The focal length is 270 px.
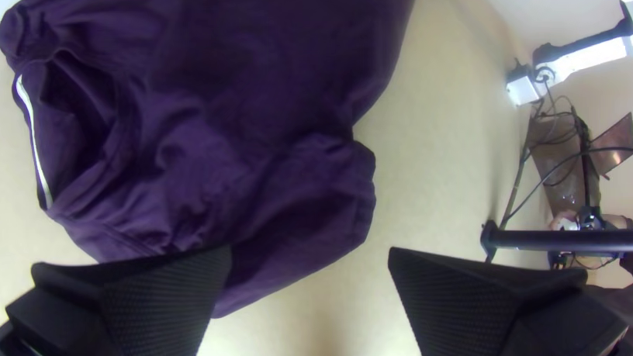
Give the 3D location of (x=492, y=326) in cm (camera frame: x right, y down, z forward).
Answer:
(4.2, 3.5, 4.6)

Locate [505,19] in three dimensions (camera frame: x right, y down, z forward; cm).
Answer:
(54.5, -46.0, 52.0)

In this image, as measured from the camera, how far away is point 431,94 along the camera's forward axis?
1.088 feet

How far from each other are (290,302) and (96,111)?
0.257 metres

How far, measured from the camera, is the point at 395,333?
0.269 m

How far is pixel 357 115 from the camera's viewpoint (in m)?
0.276

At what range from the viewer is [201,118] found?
214mm

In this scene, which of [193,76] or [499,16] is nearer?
[193,76]

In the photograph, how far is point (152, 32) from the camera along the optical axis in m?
0.203

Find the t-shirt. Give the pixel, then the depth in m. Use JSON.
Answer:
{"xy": [211, 126], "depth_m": 0.218}

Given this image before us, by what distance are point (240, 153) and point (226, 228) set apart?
0.219 feet

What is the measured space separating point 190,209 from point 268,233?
2.80 inches

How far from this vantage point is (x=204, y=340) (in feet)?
0.657

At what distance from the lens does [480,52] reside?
0.410 meters

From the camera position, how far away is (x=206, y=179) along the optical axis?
217 millimetres

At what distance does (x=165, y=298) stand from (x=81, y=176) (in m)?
0.189

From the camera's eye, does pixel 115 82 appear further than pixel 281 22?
No

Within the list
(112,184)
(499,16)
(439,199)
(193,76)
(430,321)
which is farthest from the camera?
(499,16)
